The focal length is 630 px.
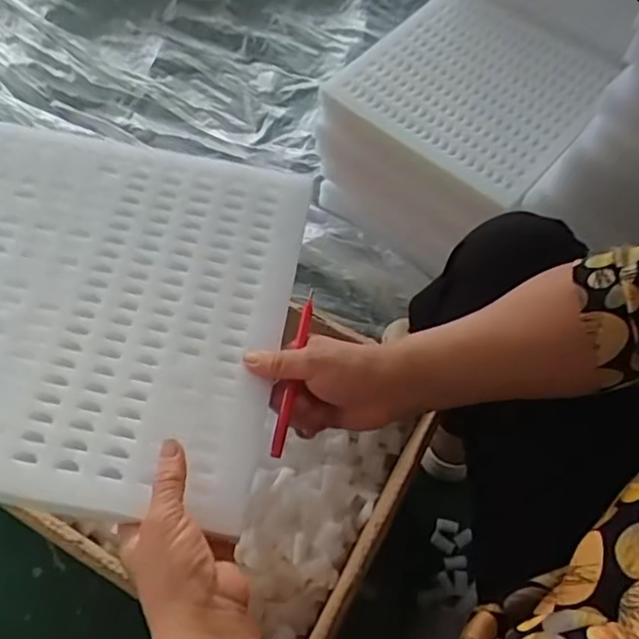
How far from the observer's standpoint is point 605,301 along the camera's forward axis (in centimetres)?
43.6

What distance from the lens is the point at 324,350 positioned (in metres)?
0.471

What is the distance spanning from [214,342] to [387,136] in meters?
0.524

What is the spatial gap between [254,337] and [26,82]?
1.129 metres

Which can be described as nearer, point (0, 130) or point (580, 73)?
point (0, 130)

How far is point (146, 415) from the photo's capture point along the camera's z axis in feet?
1.537

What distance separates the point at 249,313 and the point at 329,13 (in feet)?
3.988

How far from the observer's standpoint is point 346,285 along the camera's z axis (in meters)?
1.034

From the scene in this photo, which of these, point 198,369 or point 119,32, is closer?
point 198,369

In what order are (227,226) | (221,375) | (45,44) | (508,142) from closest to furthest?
(221,375), (227,226), (508,142), (45,44)

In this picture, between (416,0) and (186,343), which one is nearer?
(186,343)

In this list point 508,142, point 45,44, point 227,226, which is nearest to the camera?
point 227,226

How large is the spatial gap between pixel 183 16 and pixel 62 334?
126.9cm

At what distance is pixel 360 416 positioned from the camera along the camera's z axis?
1.585 feet

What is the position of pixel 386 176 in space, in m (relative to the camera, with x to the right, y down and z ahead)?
(0.102, -0.219, 0.964)

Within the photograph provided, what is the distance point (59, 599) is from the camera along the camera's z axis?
844 mm

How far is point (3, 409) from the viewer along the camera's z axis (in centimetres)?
45.7

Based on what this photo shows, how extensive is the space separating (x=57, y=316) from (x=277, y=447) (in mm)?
205

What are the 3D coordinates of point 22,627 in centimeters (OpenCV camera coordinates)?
(-39.1, 40.6, 83.3)

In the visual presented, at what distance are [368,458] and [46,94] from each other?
1.088 m

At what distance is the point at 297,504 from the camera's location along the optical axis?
643 millimetres

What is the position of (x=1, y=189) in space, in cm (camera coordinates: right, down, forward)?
(-28.5, -11.6, 55.9)

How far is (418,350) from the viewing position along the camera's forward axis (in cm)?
46.4
